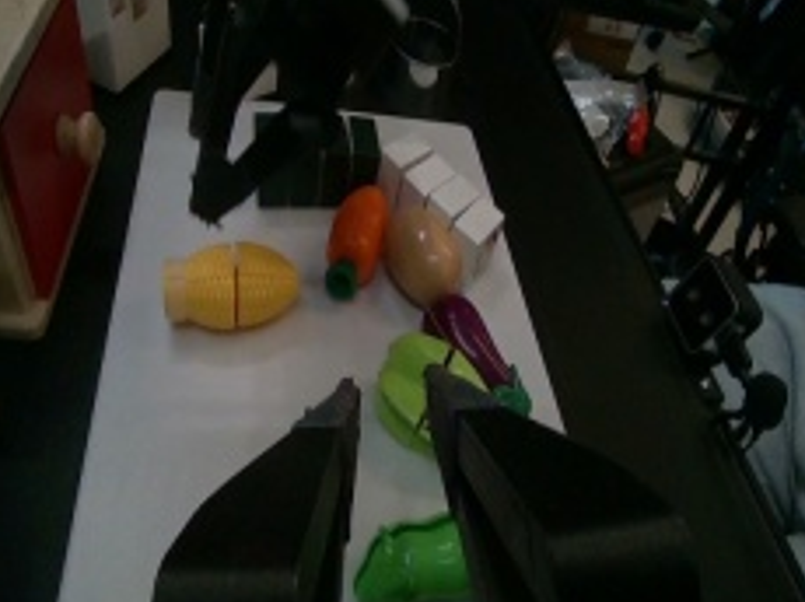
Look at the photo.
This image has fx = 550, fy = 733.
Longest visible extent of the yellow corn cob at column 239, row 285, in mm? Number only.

69

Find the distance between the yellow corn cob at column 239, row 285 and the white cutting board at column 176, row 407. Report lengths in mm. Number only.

58

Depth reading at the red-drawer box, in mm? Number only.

257

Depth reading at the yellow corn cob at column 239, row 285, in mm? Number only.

298

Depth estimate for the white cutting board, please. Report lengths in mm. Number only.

287

